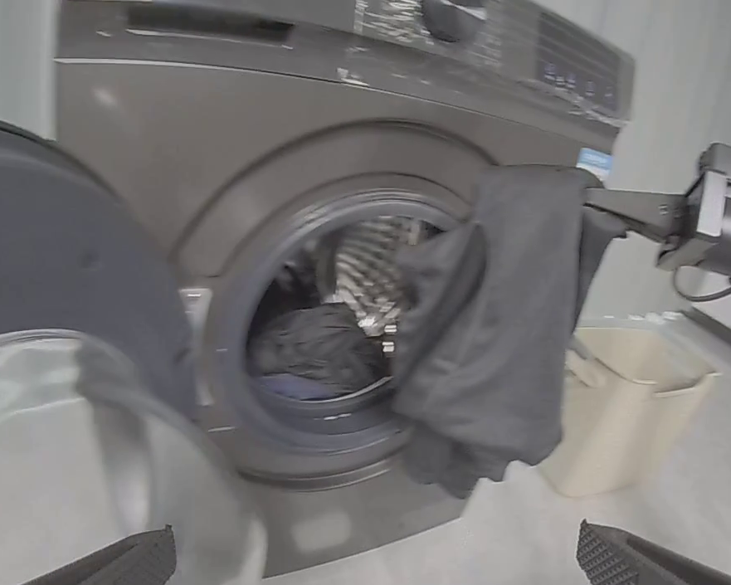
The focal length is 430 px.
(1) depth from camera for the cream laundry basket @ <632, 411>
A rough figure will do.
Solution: 78 centimetres
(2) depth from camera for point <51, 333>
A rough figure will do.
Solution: 17 centimetres
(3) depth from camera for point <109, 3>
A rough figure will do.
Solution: 23 centimetres
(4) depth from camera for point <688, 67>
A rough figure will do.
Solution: 127 centimetres
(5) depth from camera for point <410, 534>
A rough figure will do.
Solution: 73 centimetres
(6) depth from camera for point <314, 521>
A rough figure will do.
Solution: 58 centimetres
